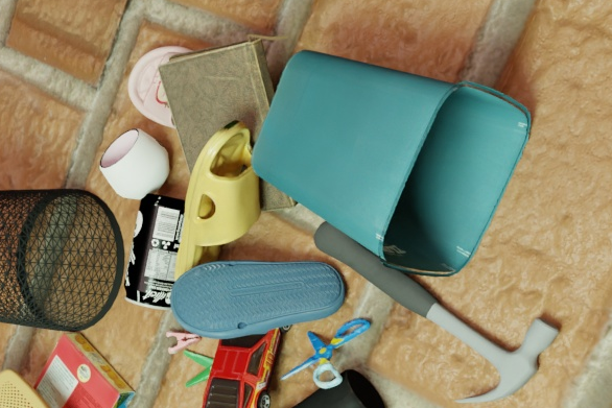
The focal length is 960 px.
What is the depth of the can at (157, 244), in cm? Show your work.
Edge pixels: (164, 196), (145, 306)
True size across the view ≈ 15.2 cm
Size in pixels = √((164 − 145)² + (306 − 196)²) = 112 px
Depth = focal length × true size ÷ size in pixels = 960 × 15.2 ÷ 112 = 130.3 cm
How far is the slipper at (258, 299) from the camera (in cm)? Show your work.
Edge pixels: (171, 299), (344, 299)
True size across the view ≈ 21.2 cm
Size in pixels = 344 − 171 = 173 px
Depth = focal length × true size ÷ size in pixels = 960 × 21.2 ÷ 173 = 117.6 cm
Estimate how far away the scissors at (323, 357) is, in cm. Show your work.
Edge pixels: (281, 379), (370, 323)
True size across the view ≈ 12.7 cm
Size in pixels = √((370 − 281)² + (379 − 323)²) = 105 px
Depth = focal length × true size ÷ size in pixels = 960 × 12.7 ÷ 105 = 116.1 cm
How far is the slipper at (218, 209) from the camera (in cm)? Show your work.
Edge pixels: (235, 121), (214, 260)
True size across the view ≈ 17.4 cm
Size in pixels = √((235 − 214)² + (260 − 121)²) = 141 px
Depth = focal length × true size ÷ size in pixels = 960 × 17.4 ÷ 141 = 118.5 cm
